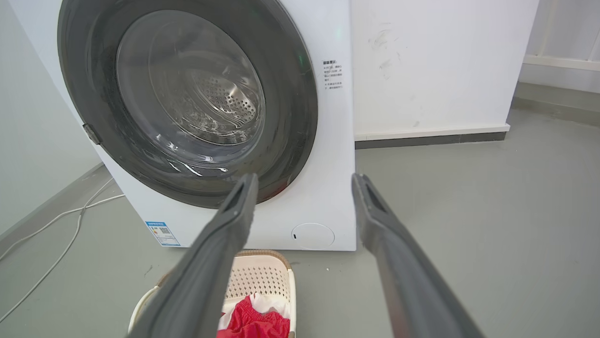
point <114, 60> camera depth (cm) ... 44
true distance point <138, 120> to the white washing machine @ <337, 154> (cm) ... 43
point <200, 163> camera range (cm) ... 56
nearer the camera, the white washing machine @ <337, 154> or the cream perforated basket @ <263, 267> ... white washing machine
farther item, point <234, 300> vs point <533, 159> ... point <533, 159>
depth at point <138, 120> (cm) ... 52
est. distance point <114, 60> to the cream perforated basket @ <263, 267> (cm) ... 52
